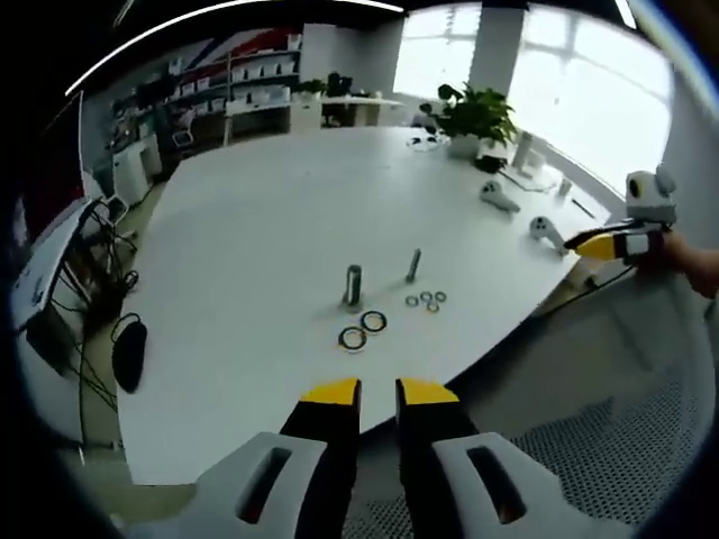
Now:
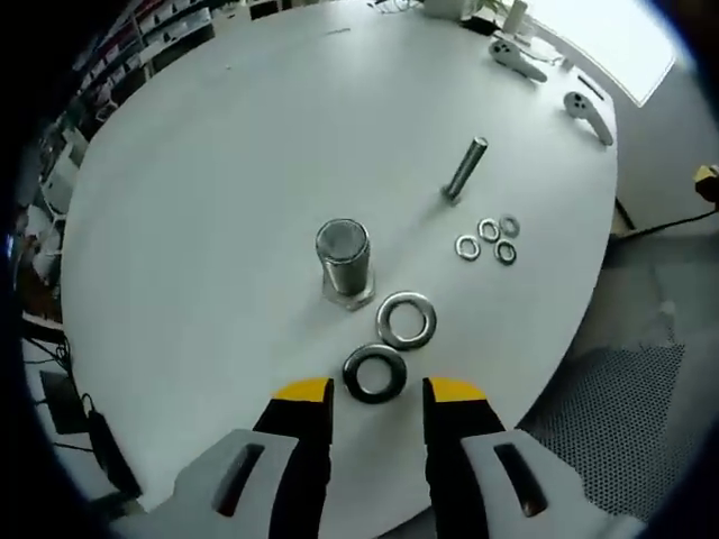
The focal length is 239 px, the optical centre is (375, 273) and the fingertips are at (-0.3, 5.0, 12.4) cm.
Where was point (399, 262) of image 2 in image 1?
[376, 300]
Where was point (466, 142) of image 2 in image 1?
[414, 249]
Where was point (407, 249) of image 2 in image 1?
[381, 296]
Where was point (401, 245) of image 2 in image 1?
[378, 294]
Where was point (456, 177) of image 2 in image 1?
[410, 268]
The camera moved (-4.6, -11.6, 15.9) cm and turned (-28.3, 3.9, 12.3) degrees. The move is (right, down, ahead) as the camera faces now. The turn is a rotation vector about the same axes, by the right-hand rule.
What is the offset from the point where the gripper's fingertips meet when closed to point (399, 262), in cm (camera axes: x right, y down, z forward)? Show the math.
Same point in image 1: (376, 300)
Lens distortion: small
With the camera's turn undone = (376, 300) rotated by (28.3, -3.9, -12.3) degrees = (352, 179)
Parallax in y = 179 - 262 = -83 px
Pixels from centre = 179 - 273 = -94 px
Depth = (focal length * move down - pixels from centre * move ahead) / parallax = (239 * (-11.6) - (-94) * 15.9) / (-83) = (-2772.4 - (-1494.6)) / (-83) = -1277.8 / (-83) = 15.4 cm
Right of the camera = (x - centre x) * depth / focal length = (399 - 375) * 15.4 / 239 = 1.5 cm
Down from the camera = (y - centre y) * depth / focal length = (262 - 273) * 15.4 / 239 = -0.7 cm
Offset = (right, down, depth) - fingertips = (1.5, -0.7, 15.4) - (-0.3, 5.0, 12.4) = (1.8, -5.7, 3.0) cm
If I closed now, would that point be between the fingertips? no
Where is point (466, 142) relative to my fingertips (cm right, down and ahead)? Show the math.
Same point in image 1: (414, 249)
Lens distortion: too large to triangulate
Depth by eye: about 18.9 cm
Right of the camera: about 8.7 cm
Down from the camera: about -12.5 cm
Offset = (right, down, depth) - fingertips = (8.7, -12.5, 18.9) - (-0.3, 5.0, 12.4) = (9.0, -17.5, 6.5) cm
If I closed now, would that point be between the fingertips? no
